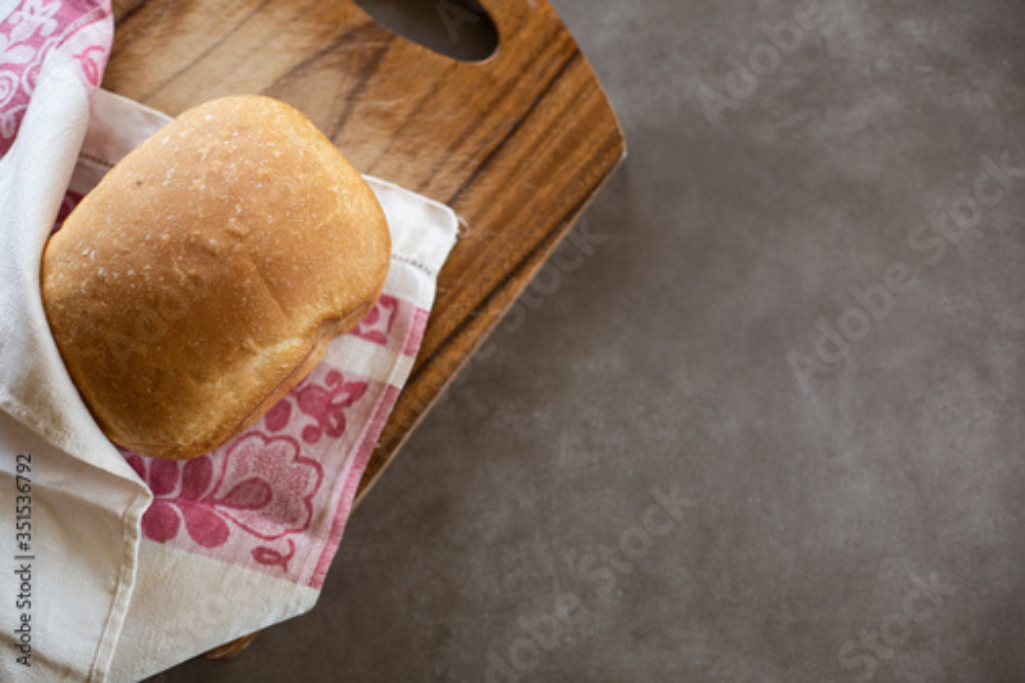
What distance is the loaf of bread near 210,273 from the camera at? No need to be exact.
The camera is 0.50 m from the loaf of bread near 210,273.
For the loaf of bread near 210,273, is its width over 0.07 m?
yes
